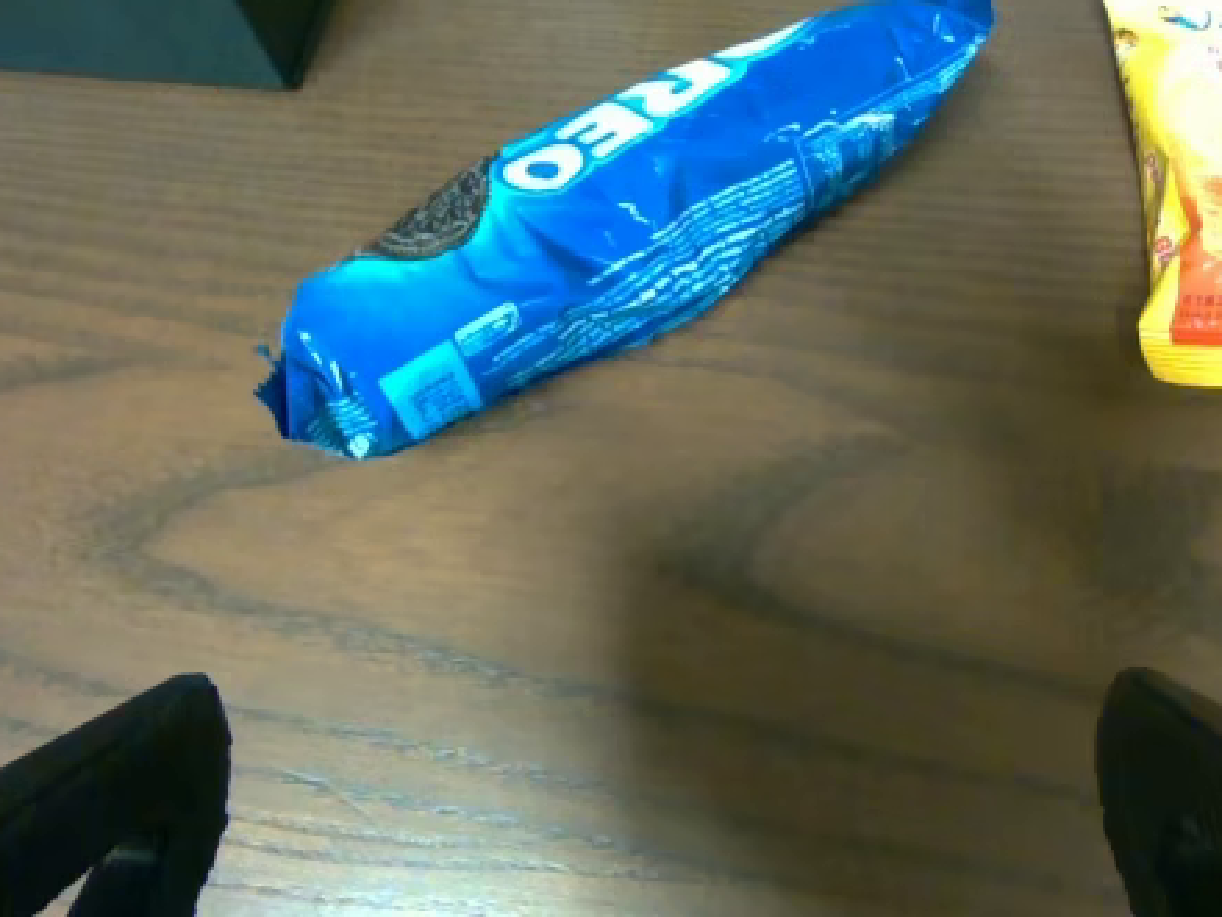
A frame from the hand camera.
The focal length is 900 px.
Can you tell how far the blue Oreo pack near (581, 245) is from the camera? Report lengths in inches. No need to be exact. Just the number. 8
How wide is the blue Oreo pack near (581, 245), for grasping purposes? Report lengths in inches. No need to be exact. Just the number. 2
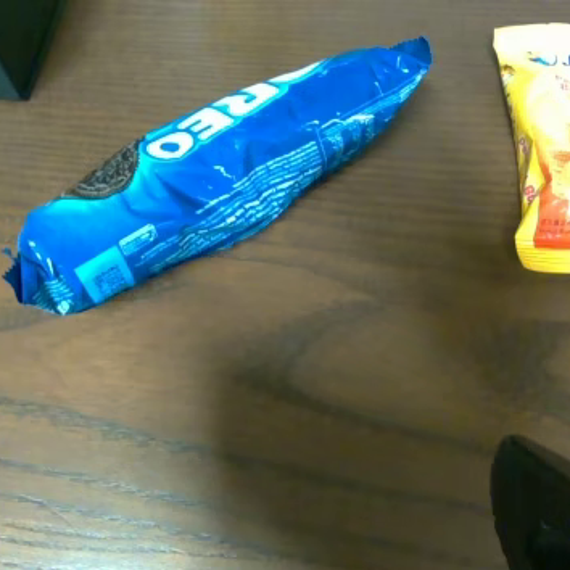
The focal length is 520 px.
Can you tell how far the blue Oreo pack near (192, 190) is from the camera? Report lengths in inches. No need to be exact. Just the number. 8
